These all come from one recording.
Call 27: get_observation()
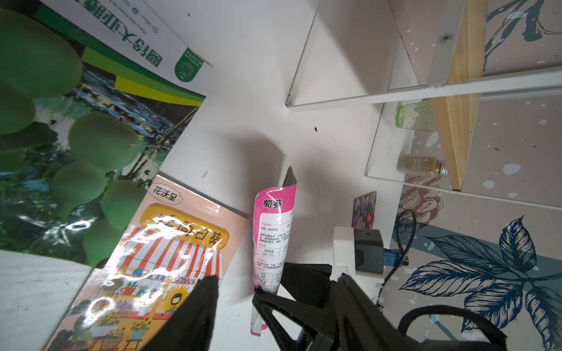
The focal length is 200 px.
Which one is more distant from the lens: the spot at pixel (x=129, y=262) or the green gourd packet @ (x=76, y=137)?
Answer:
The spot at pixel (x=129, y=262) lies farther out.
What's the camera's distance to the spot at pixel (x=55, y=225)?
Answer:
Somewhere near 13cm.
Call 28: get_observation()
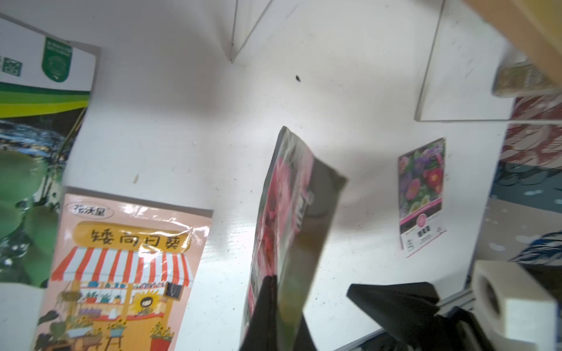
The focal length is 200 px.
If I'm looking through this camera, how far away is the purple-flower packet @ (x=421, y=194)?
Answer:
It's about 35cm away.
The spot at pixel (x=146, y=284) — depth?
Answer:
Somewhere near 19cm.
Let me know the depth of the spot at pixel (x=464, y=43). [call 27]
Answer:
It's roughly 17cm from the lens.
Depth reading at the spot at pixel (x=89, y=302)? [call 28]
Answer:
18cm or so.
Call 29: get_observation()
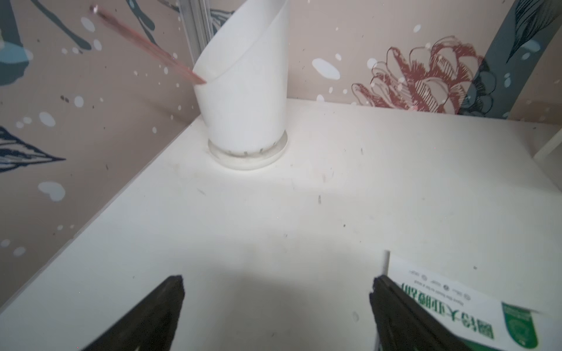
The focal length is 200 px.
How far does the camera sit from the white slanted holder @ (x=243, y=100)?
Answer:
Roughly 20cm.
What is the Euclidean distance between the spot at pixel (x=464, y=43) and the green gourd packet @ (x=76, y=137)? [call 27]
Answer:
I'd say 30cm.
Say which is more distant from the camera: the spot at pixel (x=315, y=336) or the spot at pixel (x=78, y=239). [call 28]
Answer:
The spot at pixel (x=315, y=336) is further.
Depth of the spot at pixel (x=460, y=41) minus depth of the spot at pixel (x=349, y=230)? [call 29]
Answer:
It's 14cm farther away.
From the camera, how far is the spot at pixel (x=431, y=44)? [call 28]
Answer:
About 28cm.
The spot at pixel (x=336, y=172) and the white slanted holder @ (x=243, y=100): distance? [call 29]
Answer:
Close to 15cm.
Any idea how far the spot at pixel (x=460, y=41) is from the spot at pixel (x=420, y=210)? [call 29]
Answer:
roughly 33cm
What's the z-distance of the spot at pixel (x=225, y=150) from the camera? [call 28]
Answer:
The camera is 20cm from the spot at pixel (x=225, y=150).
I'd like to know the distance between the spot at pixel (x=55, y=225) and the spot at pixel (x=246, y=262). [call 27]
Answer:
Close to 18cm.
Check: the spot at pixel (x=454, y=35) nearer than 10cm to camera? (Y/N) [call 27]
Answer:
N
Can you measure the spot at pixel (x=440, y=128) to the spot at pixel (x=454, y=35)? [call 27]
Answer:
roughly 8cm
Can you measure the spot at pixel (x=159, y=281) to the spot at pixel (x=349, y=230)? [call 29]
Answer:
Straight line: 19cm.
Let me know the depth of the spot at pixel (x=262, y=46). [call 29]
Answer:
It's roughly 18cm from the lens.
